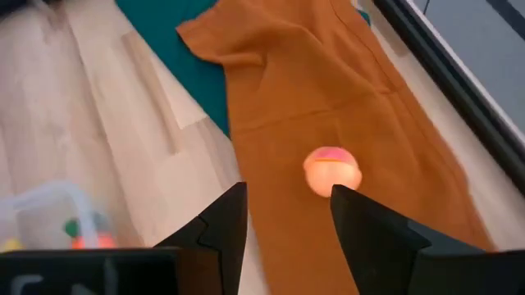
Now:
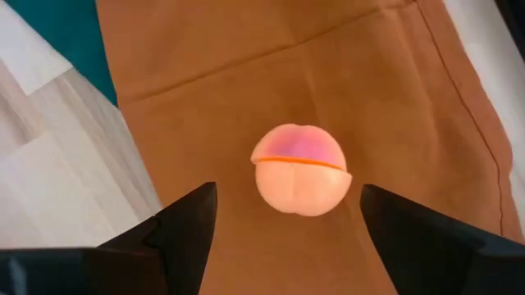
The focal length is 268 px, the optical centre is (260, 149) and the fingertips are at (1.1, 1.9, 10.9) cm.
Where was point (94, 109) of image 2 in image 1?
[215, 139]
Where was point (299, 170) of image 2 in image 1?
[331, 164]
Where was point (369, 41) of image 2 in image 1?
[370, 108]
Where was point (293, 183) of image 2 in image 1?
[327, 172]
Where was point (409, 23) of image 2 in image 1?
[393, 102]
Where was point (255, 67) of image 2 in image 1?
[308, 120]
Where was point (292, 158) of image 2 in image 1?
[326, 159]
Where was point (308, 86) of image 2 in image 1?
[337, 131]
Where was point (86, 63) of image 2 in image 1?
[215, 114]
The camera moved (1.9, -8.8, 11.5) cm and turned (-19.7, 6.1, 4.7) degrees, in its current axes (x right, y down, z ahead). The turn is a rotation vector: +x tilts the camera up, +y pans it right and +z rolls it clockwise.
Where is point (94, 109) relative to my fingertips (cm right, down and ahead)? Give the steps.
Same point in image 1: (215, 139)
Lens distortion: small
Without the rotation = (215, 139) rotated by (19.7, -6.1, -4.7) degrees = (175, 46)
Shift in x = 175 - 94 = 81 px
Pixels from centre = 175 - 260 = -85 px
Depth = (focal length · move right - pixels from centre · move ahead) / shift = (268 · 1.9 - (-85) · 11.5) / 81 = (509.2 - (-977.5)) / 81 = 1486.7 / 81 = 18.4 cm
Right of the camera = (x - centre x) · depth / focal length = (94 - 260) · 18.4 / 268 = -11.4 cm
Down from the camera = (y - centre y) · depth / focal length = (109 - 149) · 18.4 / 268 = -2.7 cm
Offset = (right, down, depth) - fingertips = (-11.4, -2.7, 18.4) - (1.1, 1.9, 10.9) = (-12.5, -4.6, 7.5) cm
Is that point where the fingertips would close? no
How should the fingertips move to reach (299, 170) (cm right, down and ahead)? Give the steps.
Same point in image 1: (331, 164)
Lens distortion: small
Without the rotation = (331, 164) rotated by (19.7, -6.1, -4.7) degrees = (301, 65)
Shift in y = 65 - 170 = -105 px
Pixels from centre = 65 - 149 = -84 px
Depth = (focal length · move down - pixels from centre · move ahead) / shift = (268 · (-8.8) - (-84) · 11.5) / (-105) = (-2358.4 - (-966)) / (-105) = -1392.4 / (-105) = 13.3 cm
Right of the camera = (x - centre x) · depth / focal length = (299 - 260) · 13.3 / 268 = 1.9 cm
Down from the camera = (y - centre y) · depth / focal length = (170 - 149) · 13.3 / 268 = 1.0 cm
Offset = (right, down, depth) - fingertips = (1.9, 1.0, 13.3) - (1.1, 1.9, 10.9) = (0.8, -0.9, 2.4) cm
Is that point where the fingertips would close? no
